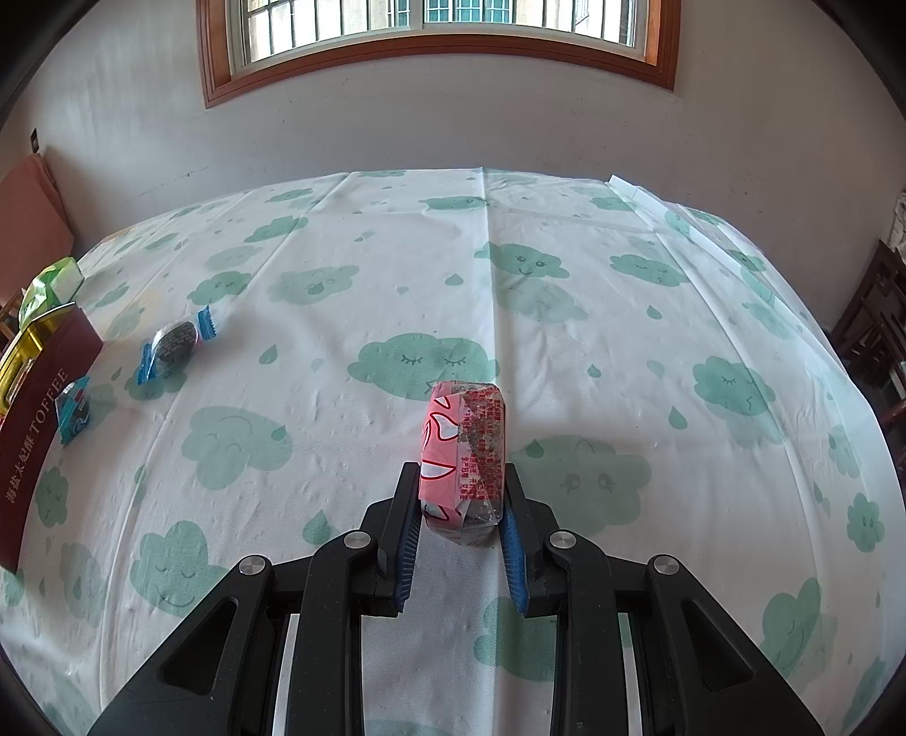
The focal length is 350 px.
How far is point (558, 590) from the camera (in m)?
0.06
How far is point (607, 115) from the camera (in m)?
0.73
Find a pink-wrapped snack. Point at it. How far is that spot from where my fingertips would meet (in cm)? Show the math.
Where the fingertips would meet: pixel (457, 479), depth ≈ 12.9 cm
Pink-wrapped snack: pixel (464, 448), depth ≈ 10.4 cm
Ahead = object depth − fingertip depth = 10.4 − 12.9 = -2.5 cm
Right of the fingertips ≈ 0.2 cm
Down from the fingertips ≈ -1.7 cm
Straight-line distance = √(ahead² + right² + down²) = √((-2.5)² + 0.2² + (-1.7)²) = 3.0 cm
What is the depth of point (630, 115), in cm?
71.2
